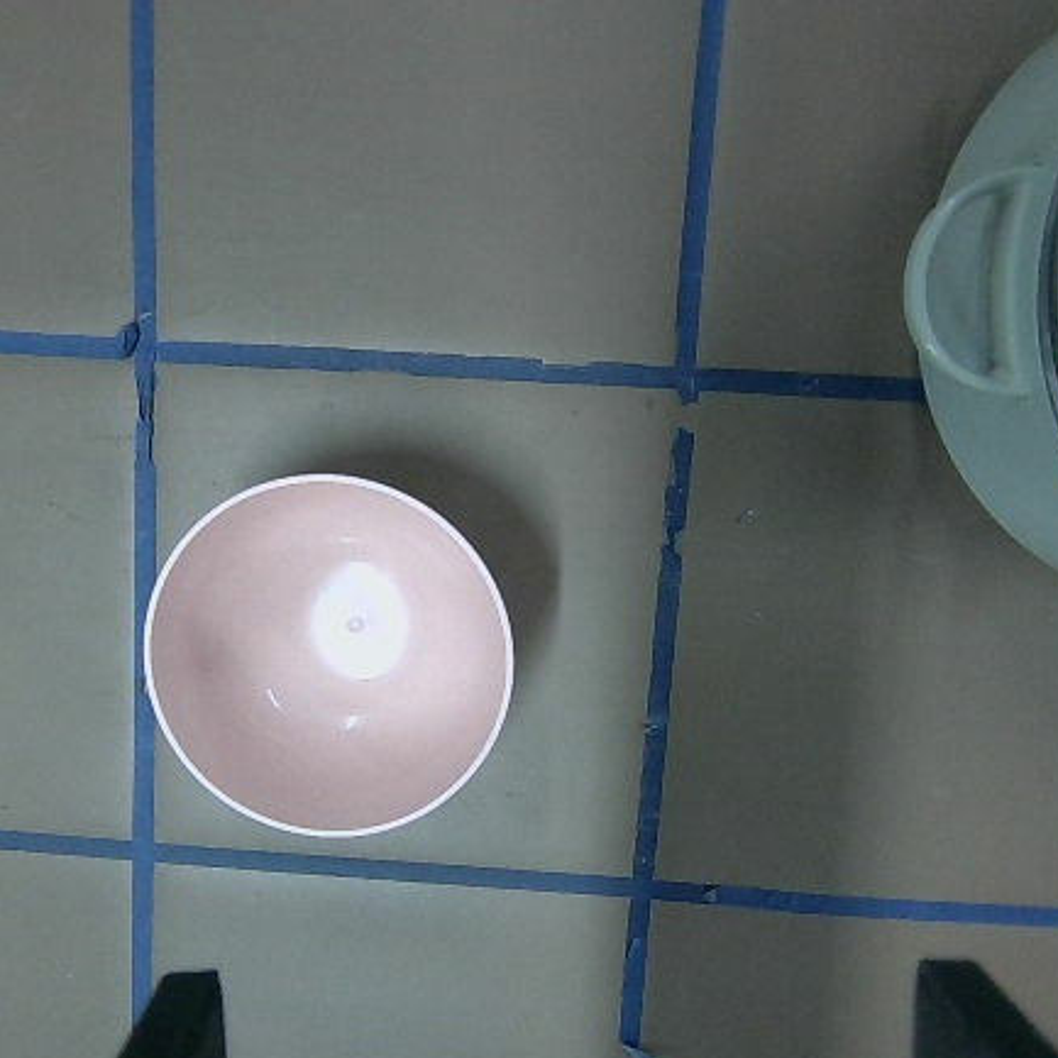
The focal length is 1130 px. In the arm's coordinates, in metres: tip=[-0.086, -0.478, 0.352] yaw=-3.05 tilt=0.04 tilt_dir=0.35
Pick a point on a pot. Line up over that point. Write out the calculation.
Pot: at (1022, 367)
Where the gripper would land: (534, 620)
Error right in the image ≈ 0.158 m
Error up in the image ≈ 0.101 m
Image right, in the arm's axes = (cos(yaw), sin(yaw)) = (cos(-3.05), sin(-3.05)) = (-0.996, -0.091)
Image up, in the arm's axes = (-sin(yaw), cos(yaw)) = (0.091, -0.996)
Move = error right × image right + error up × image up = 0.158 × (-0.996, -0.091) + 0.101 × (0.091, -0.996) = (-0.148, -0.115) m
New position = tip + move = (-0.086, -0.478) + (-0.148, -0.115) = (-0.234, -0.593) m
Distance to move = √((-0.148)² + (-0.115)²) = 0.187 m
Lined up already (within 0.02 m)? 0.187 ≥ 0.02, so no
